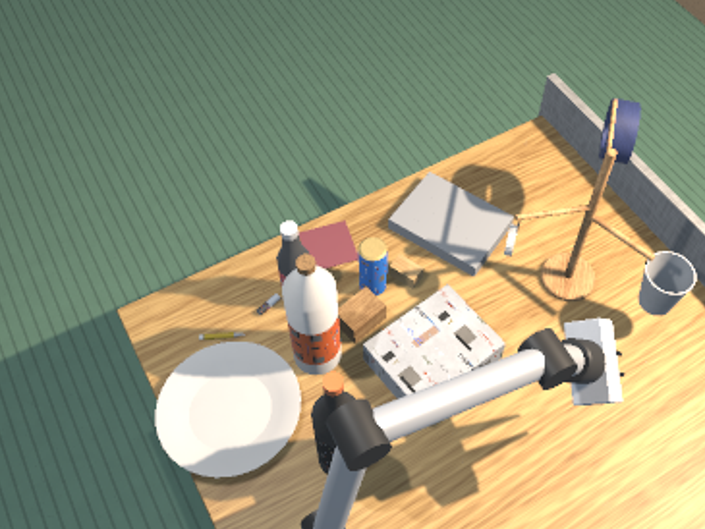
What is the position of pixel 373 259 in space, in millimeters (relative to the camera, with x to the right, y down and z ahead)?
(39, -9, 1484)

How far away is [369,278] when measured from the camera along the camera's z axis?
153.8 centimetres

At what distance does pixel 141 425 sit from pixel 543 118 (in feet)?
4.76

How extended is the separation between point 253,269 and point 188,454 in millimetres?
384

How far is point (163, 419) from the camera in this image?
145.3cm

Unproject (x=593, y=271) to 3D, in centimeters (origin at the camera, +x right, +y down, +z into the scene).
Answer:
(48.4, 1.5, 159.7)

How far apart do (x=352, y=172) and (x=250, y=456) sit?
1657mm

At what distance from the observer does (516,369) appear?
1.04 m

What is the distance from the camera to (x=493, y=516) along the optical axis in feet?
4.47

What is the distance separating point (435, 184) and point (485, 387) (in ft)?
2.46

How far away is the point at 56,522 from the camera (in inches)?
90.83

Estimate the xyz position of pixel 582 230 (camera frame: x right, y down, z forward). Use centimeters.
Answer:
(42.0, -6.1, 145.2)

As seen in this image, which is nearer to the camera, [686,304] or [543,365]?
[543,365]

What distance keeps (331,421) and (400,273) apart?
0.65 meters

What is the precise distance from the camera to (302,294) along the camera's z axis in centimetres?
129.9

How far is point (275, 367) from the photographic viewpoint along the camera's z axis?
1.50 m

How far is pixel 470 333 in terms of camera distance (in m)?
1.48

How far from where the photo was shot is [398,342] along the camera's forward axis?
1.47 metres

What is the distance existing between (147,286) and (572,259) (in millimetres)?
1590
